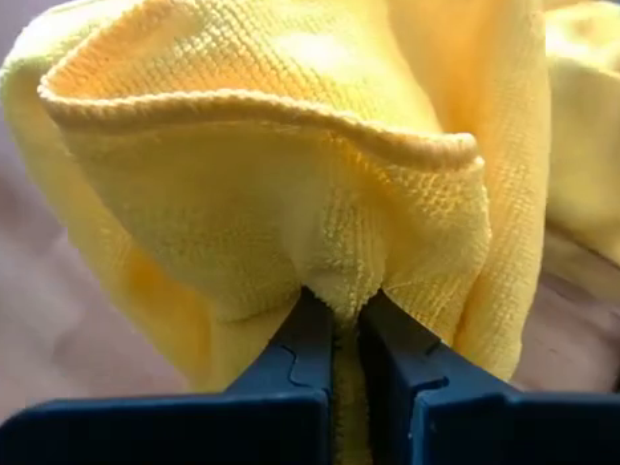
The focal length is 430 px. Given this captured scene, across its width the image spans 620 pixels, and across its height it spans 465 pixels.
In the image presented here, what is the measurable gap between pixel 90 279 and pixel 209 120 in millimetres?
258

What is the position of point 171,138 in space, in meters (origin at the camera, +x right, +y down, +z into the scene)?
(-0.027, -0.018, 0.084)

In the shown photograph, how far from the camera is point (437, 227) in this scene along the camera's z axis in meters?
0.09

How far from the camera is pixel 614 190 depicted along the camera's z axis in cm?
24.4

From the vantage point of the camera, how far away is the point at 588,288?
1.014 feet

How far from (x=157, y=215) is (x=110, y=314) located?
23.0 centimetres

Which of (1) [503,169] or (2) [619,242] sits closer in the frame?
(1) [503,169]

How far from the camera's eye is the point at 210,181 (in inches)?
3.60

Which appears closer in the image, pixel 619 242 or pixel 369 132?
pixel 369 132

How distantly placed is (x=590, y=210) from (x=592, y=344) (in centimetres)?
13.5

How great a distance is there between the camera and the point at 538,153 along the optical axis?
0.12 m

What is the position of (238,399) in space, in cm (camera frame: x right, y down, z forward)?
(-0.6, 1.4, 3.5)

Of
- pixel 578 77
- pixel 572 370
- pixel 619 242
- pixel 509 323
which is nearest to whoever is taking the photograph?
pixel 509 323

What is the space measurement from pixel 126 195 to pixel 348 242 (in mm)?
48

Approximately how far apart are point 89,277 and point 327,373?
0.28 meters

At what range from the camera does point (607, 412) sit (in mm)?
34

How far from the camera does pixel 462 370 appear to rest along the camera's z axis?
6.5 cm

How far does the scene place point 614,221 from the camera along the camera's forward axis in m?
0.25

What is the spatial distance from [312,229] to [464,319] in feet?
0.16

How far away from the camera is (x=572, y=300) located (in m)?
0.33

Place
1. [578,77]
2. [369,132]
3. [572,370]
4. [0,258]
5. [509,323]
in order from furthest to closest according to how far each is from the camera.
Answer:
[572,370], [0,258], [578,77], [509,323], [369,132]

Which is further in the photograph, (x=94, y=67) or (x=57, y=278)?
(x=57, y=278)

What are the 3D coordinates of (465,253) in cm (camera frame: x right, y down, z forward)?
(3.5, 0.5, 9.8)
